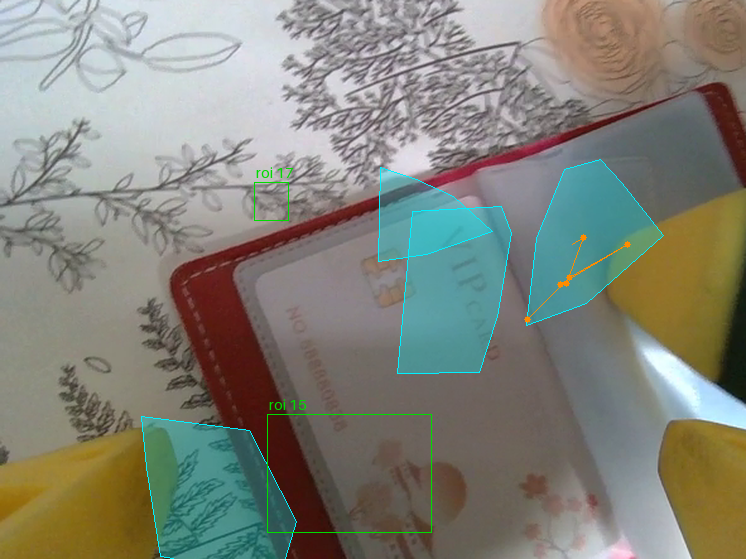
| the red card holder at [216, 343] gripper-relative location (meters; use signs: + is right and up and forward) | [-0.04, +0.01, +0.01] |
